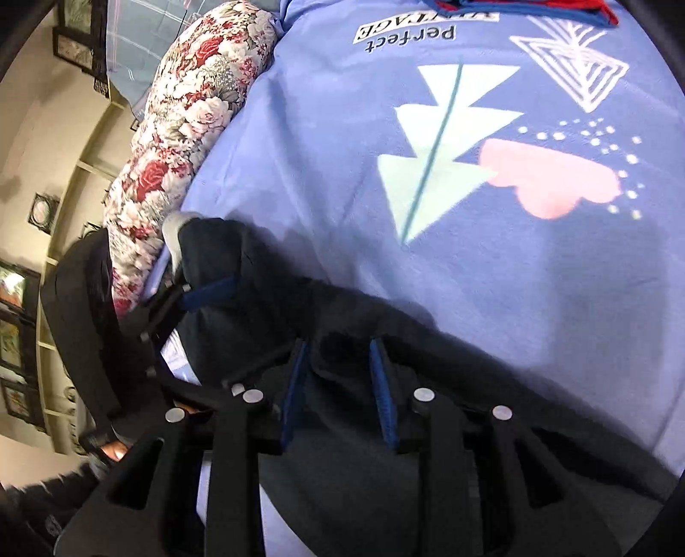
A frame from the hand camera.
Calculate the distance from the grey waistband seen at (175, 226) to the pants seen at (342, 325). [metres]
0.208
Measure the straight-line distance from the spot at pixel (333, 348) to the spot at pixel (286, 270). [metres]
0.085
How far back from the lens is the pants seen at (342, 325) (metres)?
0.140
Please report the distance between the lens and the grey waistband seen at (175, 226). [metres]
0.230
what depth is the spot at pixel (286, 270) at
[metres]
0.203
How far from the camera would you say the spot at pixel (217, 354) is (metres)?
0.193
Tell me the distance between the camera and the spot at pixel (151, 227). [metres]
0.384
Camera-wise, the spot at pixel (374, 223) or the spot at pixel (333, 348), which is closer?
spot at pixel (333, 348)
